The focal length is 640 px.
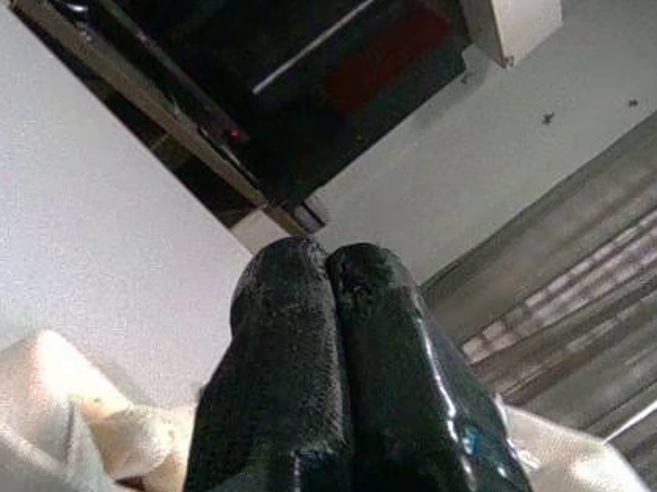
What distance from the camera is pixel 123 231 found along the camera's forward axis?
43.1 centimetres

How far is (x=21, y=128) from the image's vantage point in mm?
395

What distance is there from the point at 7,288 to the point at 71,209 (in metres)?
0.126

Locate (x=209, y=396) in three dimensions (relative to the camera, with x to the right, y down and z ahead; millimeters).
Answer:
(-13, 16, 67)

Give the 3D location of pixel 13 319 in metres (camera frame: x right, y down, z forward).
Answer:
(-0.127, 0.030, 0.248)

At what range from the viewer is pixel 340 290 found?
0.277 feet

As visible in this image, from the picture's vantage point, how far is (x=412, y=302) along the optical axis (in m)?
0.079

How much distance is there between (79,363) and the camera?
17.1 centimetres

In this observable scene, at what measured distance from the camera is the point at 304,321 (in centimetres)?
7.2

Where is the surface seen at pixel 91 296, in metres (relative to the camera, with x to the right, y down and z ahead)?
(-0.123, 0.027, 0.323)

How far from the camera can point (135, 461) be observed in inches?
6.09

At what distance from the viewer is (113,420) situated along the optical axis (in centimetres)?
15.9

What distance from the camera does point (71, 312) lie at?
0.293m
